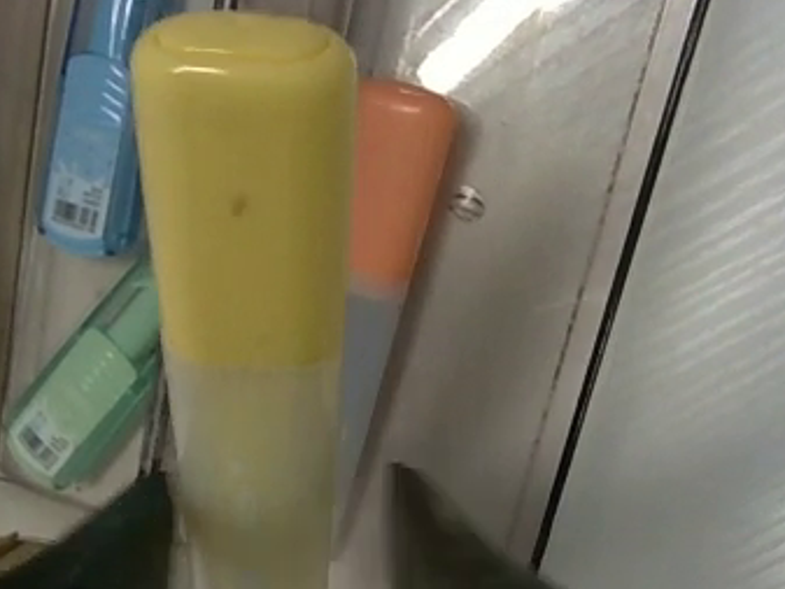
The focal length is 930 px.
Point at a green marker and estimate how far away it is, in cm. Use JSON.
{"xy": [78, 413], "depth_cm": 23.7}
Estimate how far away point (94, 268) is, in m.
0.246
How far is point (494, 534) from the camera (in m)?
0.223
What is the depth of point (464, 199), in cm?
20.9
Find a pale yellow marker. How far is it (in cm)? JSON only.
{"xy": [243, 96], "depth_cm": 9.7}
